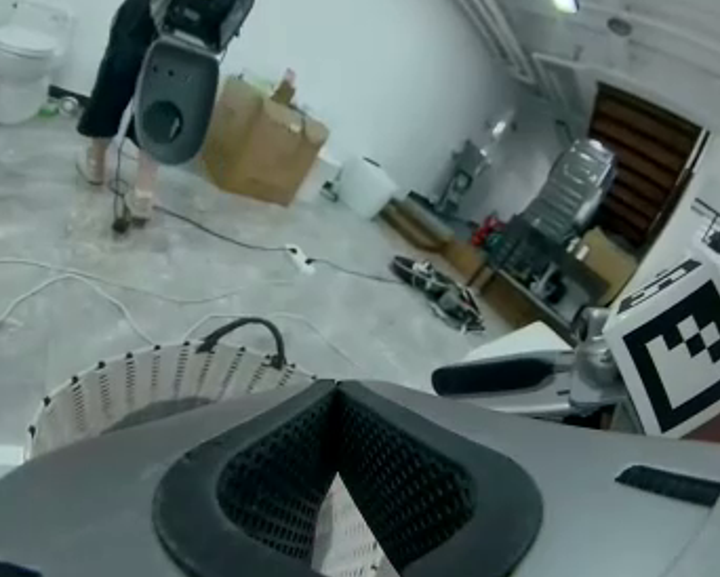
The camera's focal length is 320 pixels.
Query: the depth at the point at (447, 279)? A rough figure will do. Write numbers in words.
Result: Two hundred fifty centimetres
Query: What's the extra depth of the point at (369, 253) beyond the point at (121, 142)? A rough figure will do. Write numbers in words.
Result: One hundred centimetres
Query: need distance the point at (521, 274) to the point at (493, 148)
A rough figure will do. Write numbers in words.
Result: Two hundred forty-nine centimetres
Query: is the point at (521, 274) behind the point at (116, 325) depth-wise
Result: Yes
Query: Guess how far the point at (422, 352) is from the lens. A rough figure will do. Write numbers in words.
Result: One hundred sixty-nine centimetres
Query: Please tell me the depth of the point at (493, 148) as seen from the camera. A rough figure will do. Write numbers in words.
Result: Four hundred fifty-three centimetres
